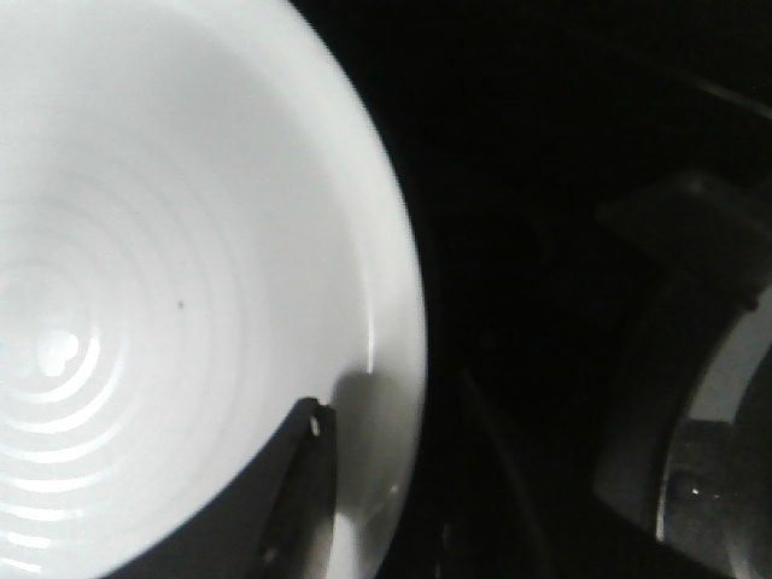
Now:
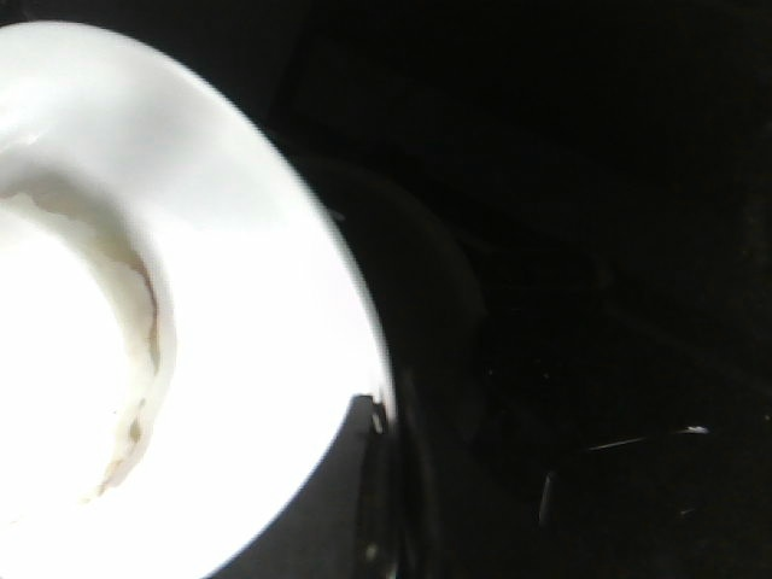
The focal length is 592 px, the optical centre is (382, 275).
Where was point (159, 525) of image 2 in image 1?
out of view
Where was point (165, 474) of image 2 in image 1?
out of view
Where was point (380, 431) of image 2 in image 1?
on the gripper
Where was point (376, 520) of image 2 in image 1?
on the gripper
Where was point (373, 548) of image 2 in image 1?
on the gripper
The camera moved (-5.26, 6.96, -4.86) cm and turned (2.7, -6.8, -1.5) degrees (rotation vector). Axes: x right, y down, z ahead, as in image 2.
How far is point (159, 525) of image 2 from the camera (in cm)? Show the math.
Same point in image 1: out of view, so can't triangulate
Depth by eye: about 13.4 cm
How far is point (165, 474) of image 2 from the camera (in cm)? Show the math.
Same point in image 1: out of view, so can't triangulate
Depth by eye: about 13.3 cm
